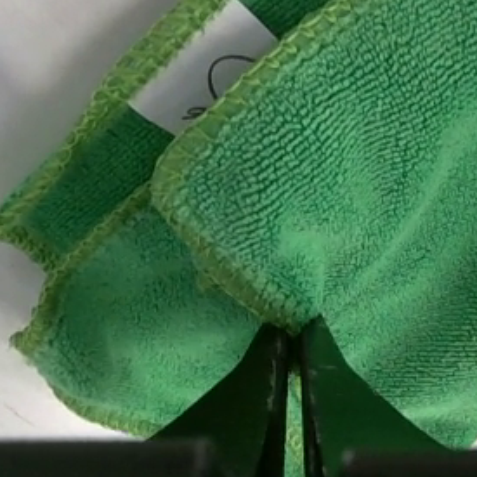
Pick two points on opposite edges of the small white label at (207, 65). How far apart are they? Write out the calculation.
True size: about 2.4 cm
Endpoints: (152, 122), (255, 18)
Apparent size = sqrt((255 - 152)^2 + (122 - 18)^2) = 146 px
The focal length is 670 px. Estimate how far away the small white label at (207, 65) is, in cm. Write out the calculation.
Depth = focal length * true size / apparent size = 670 * 2.4 / 146 = 11.0 cm
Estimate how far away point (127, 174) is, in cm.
11.8
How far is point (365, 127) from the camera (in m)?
0.11
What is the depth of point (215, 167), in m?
0.11
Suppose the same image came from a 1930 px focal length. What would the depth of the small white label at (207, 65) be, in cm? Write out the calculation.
Depth = focal length * true size / apparent size = 1930 * 2.4 / 146 = 31.7 cm
